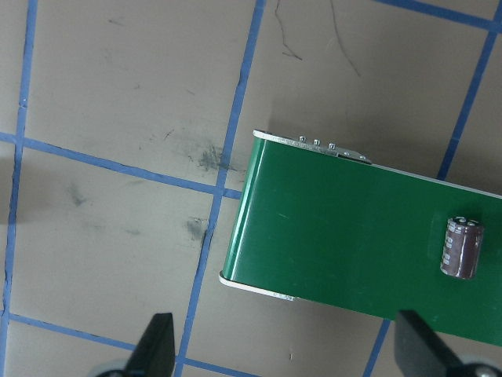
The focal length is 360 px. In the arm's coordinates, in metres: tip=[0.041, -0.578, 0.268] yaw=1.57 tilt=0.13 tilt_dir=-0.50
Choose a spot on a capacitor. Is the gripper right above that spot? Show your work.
Capacitor: at (464, 232)
Going straight down, the gripper lands at: (278, 204)
Gap right in the picture ≈ 0.172 m
Gap up in the picture ≈ -0.020 m
Picture right, in the arm's axes = (cos(yaw), sin(yaw)) = (cos(1.57), sin(1.57)) = (0.001, 1.000)
Picture up, in the arm's axes = (-sin(yaw), cos(yaw)) = (-1.000, 0.001)
Move = gap right · picture right + gap up · picture up = 0.172 · (0.001, 1.000) + (-0.020) · (-1.000, 0.001) = (0.020, 0.172) m
Target = tip + move = (0.041, -0.578) + (0.020, 0.172) = (0.061, -0.406) m
Distance to move = √(0.020² + 0.172²) = 0.173 m
Lined up (within 0.02 m)? 0.173 ≥ 0.02, so no
